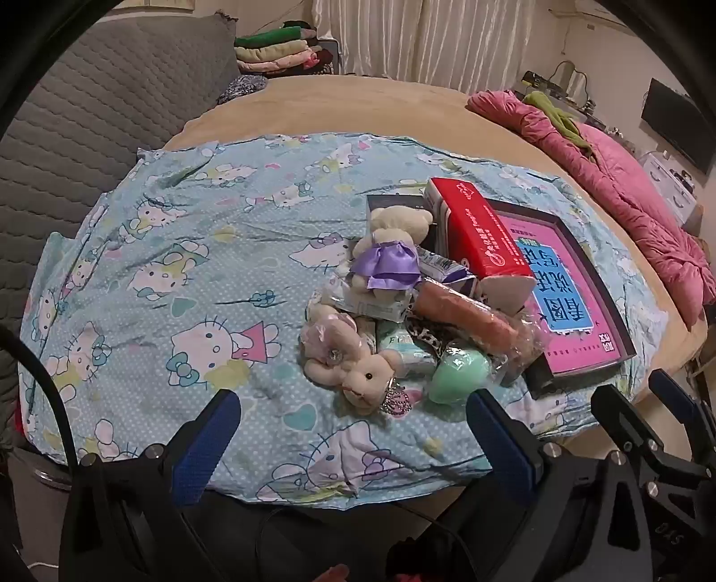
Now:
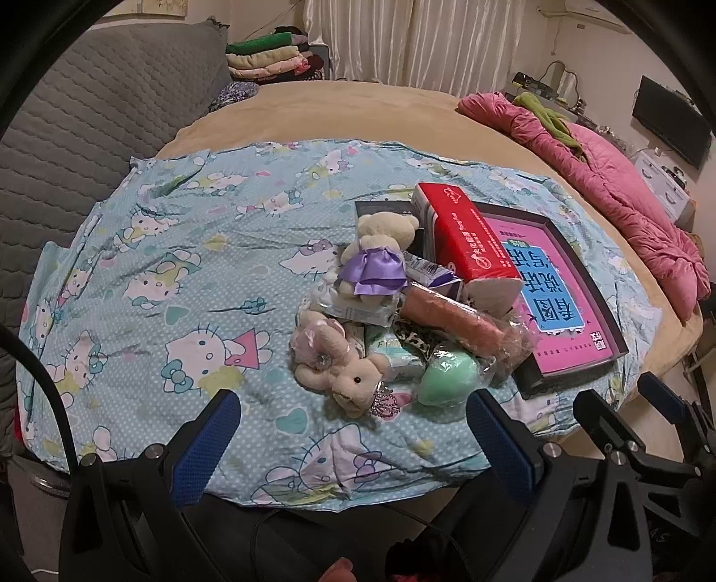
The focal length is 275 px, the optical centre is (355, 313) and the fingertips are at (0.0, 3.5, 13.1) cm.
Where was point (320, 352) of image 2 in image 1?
[331, 347]
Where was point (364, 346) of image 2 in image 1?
[376, 341]
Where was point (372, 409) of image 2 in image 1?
[383, 406]
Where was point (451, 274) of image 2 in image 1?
[465, 270]
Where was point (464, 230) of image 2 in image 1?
[477, 227]
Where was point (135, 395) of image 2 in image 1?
[139, 388]
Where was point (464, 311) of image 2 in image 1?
[478, 308]
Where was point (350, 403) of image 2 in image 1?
[361, 399]
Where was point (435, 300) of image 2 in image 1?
[449, 296]
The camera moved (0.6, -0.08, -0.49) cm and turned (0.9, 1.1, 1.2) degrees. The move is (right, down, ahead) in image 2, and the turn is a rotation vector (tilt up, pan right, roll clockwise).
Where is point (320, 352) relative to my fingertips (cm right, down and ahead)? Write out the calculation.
Same point in image 1: (331, 347)
Lens distortion: small
Corrected for the turn = (331, 347) rotated by (-0.9, -1.1, -1.2) degrees = (326, 352)
Disparity in x = 326 - 320 = 6 px, too small to triangulate
Depth ≈ 22.8 cm
Right of the camera = (x - centre x) · depth / focal length = (320 - 355) · 22.8 / 275 = -2.9 cm
Down from the camera = (y - centre y) · depth / focal length = (352 - 313) · 22.8 / 275 = 3.2 cm
Offset = (right, down, depth) - fingertips = (-2.9, 3.2, 22.8) - (0.0, 3.5, 13.1) = (-2.9, -0.3, 9.7) cm
Between the fingers? no
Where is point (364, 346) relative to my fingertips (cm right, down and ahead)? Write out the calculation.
Same point in image 1: (376, 341)
Lens distortion: small
Corrected for the turn = (376, 341) rotated by (-0.9, -1.1, -1.2) degrees = (371, 345)
Disparity in x = 371 - 364 = 7 px, too small to triangulate
Depth ≈ 25.3 cm
Right of the camera = (x - centre x) · depth / focal length = (364 - 355) · 25.3 / 275 = 0.8 cm
Down from the camera = (y - centre y) · depth / focal length = (346 - 313) · 25.3 / 275 = 3.0 cm
Offset = (right, down, depth) - fingertips = (0.8, 3.0, 25.3) - (0.0, 3.5, 13.1) = (0.8, -0.5, 12.2) cm
Between the fingers? no
